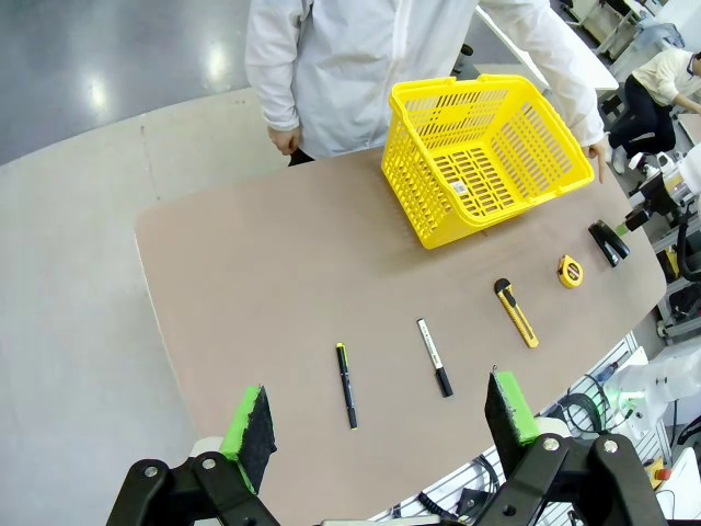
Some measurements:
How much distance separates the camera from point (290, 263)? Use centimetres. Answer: around 63.3 cm
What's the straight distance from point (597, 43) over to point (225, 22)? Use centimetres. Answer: around 371.0 cm
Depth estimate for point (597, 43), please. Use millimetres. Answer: around 3156 mm
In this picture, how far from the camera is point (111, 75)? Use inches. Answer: around 66.0 in
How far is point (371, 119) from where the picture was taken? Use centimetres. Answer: around 81.2 cm
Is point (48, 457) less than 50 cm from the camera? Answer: nope
